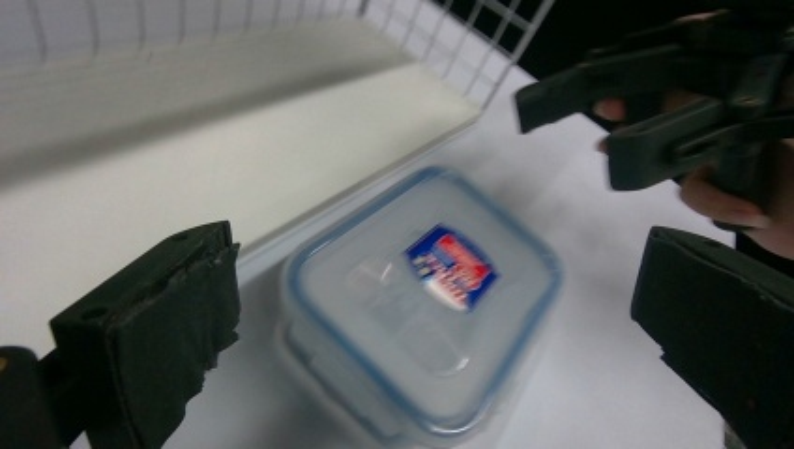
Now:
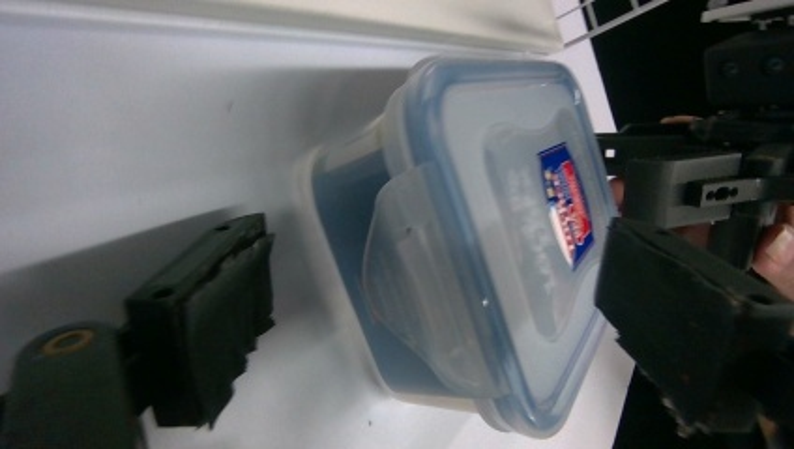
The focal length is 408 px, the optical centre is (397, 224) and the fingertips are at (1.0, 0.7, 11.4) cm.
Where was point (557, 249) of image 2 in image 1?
[441, 307]
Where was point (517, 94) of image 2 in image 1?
[374, 225]
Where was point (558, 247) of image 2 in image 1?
[443, 305]
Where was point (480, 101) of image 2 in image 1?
[335, 255]
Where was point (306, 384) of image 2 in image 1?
out of view
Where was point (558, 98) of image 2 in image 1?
[428, 192]
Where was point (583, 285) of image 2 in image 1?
[489, 317]
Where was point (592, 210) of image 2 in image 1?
[491, 253]
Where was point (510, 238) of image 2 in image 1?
[383, 325]
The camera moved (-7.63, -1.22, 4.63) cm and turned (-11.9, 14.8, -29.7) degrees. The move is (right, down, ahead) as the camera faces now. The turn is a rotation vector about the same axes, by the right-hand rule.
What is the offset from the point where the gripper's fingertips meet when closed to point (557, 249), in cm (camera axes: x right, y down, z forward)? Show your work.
Same point in image 1: (441, 307)
Lens distortion: small
With the camera's turn undone = (441, 307) rotated by (11.9, -14.8, 29.7) degrees = (314, 209)
Parallax in x = 314 - 557 = -243 px
Pixels from centre = 314 - 397 = -83 px
Depth = (focal length · move right - pixels from centre · move ahead) / parallax = (408 · (-7.63) - (-83) · 4.63) / (-243) = (-3113.04 - (-384.29)) / (-243) = -2728.75 / (-243) = 11.2 cm
Right of the camera = (x - centre x) · depth / focal length = (557 - 397) · 11.2 / 408 = 4.4 cm
Down from the camera = (y - centre y) · depth / focal length = (249 - 224) · 11.2 / 408 = 0.7 cm
From the fingertips = (right, down, depth) - fingertips = (4.4, 0.7, 11.2) - (1.0, 0.7, 11.4) = (3.4, 0.0, -0.2) cm
Would closing now pinch that exact spot? maybe
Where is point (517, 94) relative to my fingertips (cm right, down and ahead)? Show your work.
Same point in image 1: (374, 225)
Lens distortion: small
With the camera's turn undone = (374, 225) rotated by (11.9, -14.8, 29.7) degrees = (292, 100)
Parallax in x = 292 - 517 = -225 px
Pixels from centre = 292 - 397 = -105 px
Depth = (focal length · move right - pixels from centre · move ahead) / parallax = (408 · (-7.63) - (-105) · 4.63) / (-225) = (-3113.04 - (-486.15)) / (-225) = -2626.89 / (-225) = 11.7 cm
Right of the camera = (x - centre x) · depth / focal length = (517 - 397) · 11.7 / 408 = 3.4 cm
Down from the camera = (y - centre y) · depth / focal length = (94 - 224) · 11.7 / 408 = -3.7 cm
From the fingertips = (right, down, depth) - fingertips = (3.4, -3.7, 11.7) - (1.0, 0.7, 11.4) = (2.4, -4.4, 0.3) cm
Would closing now pinch that exact spot? no
